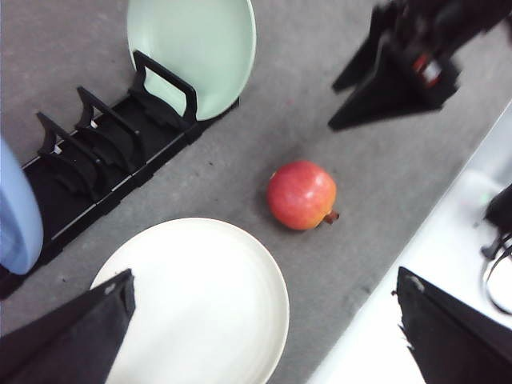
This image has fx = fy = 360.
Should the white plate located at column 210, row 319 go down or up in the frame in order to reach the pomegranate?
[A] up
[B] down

A

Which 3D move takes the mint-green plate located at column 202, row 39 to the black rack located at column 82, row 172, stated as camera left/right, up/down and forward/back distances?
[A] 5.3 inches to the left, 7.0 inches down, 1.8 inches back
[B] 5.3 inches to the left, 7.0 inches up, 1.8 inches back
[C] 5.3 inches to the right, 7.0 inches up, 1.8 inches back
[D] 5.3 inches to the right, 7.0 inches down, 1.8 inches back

A

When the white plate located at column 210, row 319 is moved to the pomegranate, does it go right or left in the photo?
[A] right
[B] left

A

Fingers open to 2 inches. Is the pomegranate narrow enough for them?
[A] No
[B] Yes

A

